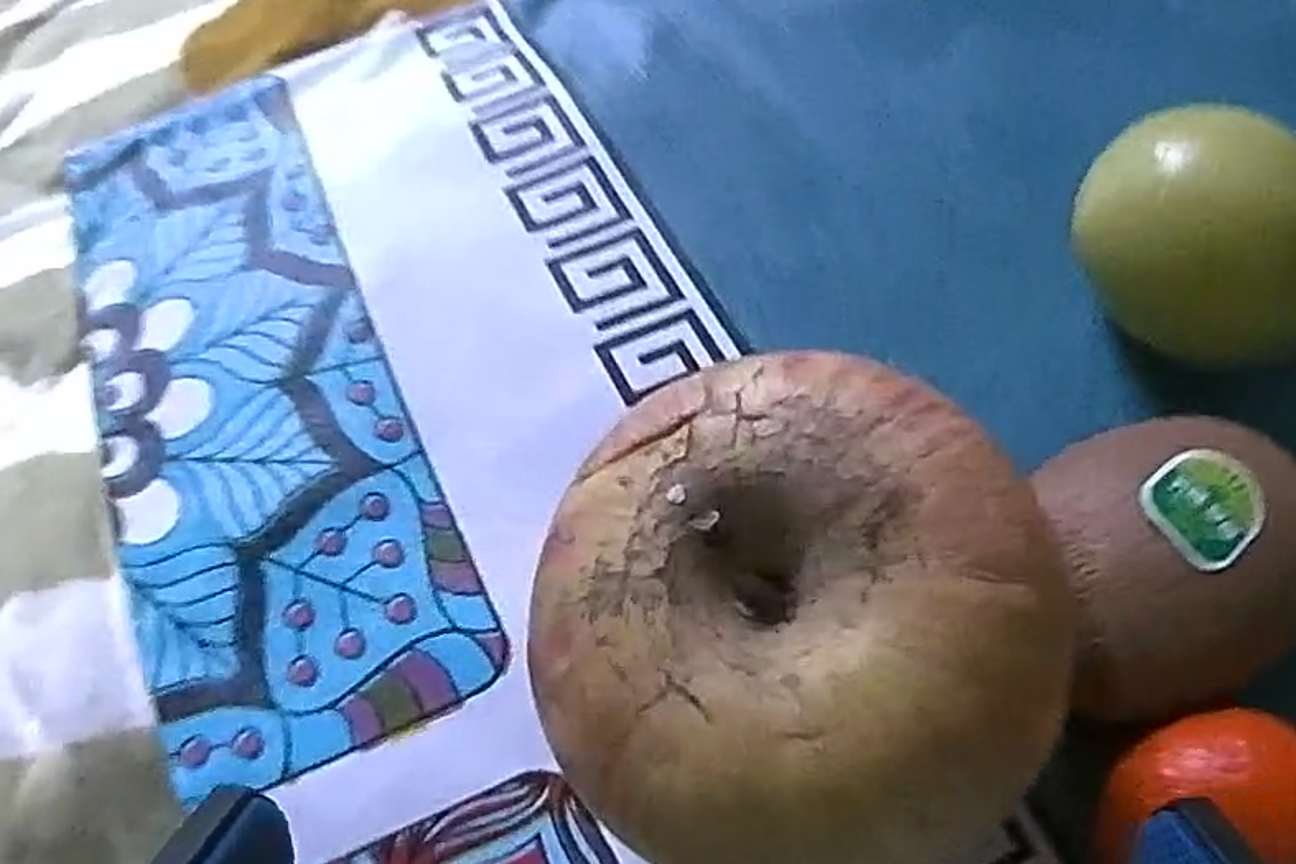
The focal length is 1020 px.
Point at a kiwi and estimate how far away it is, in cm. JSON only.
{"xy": [1201, 557], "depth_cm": 13.8}
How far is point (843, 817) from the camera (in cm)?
10.8
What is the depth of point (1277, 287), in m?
0.165
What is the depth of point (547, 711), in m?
0.122
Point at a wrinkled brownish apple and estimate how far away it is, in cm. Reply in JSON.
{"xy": [799, 624], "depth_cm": 11.2}
